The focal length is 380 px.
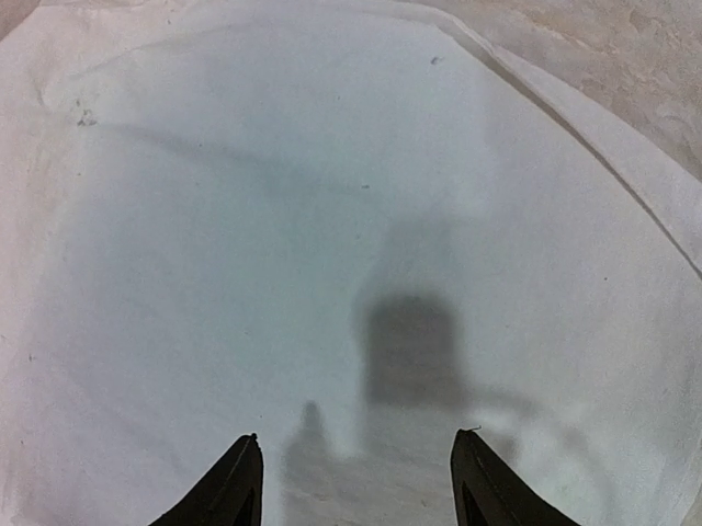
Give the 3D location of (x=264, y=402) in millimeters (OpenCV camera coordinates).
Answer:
(-40, 65, 160)

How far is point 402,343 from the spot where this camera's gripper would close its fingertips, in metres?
0.068

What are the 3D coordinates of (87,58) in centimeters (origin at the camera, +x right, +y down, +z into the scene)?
(-19.0, -14.5, 19.3)

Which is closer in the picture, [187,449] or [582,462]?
[582,462]

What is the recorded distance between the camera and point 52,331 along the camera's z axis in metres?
0.179

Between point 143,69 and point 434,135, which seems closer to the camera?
point 434,135

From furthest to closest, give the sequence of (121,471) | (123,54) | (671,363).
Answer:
(123,54) > (121,471) > (671,363)

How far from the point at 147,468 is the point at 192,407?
0.056 metres

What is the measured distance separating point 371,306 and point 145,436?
142 millimetres

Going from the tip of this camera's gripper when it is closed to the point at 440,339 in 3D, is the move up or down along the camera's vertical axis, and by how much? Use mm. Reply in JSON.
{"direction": "up", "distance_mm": 20}

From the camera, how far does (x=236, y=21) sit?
0.586 feet

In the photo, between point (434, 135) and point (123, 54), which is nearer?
point (434, 135)

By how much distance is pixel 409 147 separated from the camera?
161mm

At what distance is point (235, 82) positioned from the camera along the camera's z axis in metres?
0.175

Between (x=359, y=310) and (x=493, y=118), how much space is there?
0.108 metres

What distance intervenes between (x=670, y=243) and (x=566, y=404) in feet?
0.323

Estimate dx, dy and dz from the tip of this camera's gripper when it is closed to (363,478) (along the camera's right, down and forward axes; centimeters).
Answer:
(0.4, 4.7, 5.9)

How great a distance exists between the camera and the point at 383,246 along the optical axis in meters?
0.159

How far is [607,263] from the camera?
147mm

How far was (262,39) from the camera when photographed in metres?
0.175

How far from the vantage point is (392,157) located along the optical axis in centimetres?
16.2

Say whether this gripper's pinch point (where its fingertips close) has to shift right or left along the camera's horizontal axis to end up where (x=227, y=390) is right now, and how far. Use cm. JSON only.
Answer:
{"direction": "left", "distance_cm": 6.0}

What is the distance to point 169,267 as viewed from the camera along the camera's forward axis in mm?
170

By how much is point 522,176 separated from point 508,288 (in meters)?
0.051

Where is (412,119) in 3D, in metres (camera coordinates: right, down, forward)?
(0.028, -0.065, 0.162)

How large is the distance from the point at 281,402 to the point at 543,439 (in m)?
0.123

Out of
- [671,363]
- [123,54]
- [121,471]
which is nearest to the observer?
[671,363]
